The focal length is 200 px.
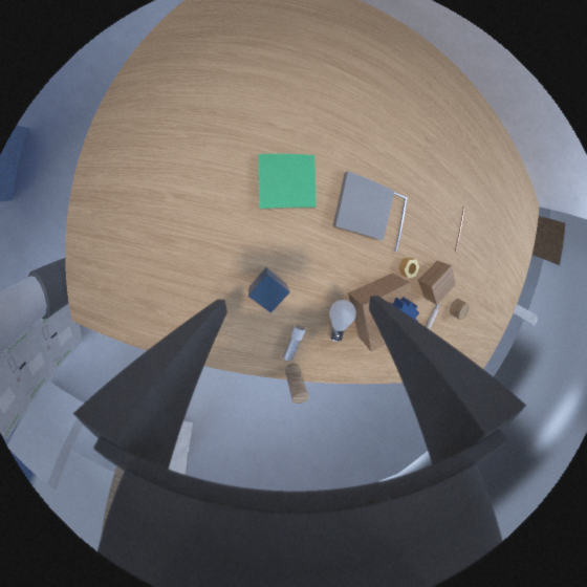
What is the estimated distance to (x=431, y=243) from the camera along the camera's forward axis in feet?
0.828

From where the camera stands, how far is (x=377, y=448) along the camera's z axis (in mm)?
1884

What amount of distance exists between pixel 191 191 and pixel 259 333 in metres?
0.189

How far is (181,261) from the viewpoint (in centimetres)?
20.2

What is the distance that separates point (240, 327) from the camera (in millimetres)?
245

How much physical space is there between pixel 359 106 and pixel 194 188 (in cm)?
22.4

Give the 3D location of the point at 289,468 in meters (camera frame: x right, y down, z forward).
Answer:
(-0.041, 1.938, 1.651)

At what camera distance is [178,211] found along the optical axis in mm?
182

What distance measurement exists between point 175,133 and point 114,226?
13.1cm

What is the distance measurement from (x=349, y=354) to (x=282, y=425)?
4.297 ft

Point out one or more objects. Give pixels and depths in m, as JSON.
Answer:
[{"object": "hex key", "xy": [400, 220], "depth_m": 0.230}, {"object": "box", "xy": [361, 300], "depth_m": 0.227}, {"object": "block", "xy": [268, 290], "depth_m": 0.201}, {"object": "bulb", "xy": [341, 318], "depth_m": 0.229}, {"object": "cylinder", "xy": [296, 384], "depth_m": 0.241}, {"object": "tile", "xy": [286, 180], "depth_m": 0.186}]

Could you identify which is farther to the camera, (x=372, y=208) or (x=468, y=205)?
(x=468, y=205)

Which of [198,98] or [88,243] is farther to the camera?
[88,243]

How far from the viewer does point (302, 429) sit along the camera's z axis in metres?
1.328

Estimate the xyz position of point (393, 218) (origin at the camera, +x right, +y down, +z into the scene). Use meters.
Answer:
(0.130, -0.098, 0.228)

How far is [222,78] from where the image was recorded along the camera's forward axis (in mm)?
126

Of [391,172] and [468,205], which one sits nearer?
[391,172]

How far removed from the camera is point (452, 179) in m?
0.219
